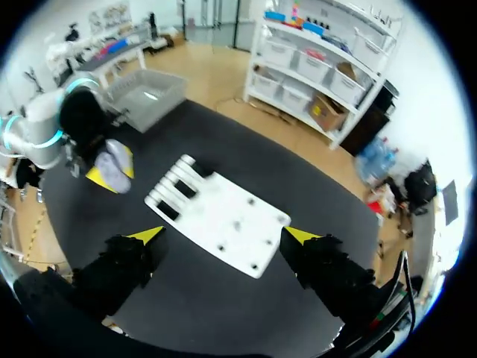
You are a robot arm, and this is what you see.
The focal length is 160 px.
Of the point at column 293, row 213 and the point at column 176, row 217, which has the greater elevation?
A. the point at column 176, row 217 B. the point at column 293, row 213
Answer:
A
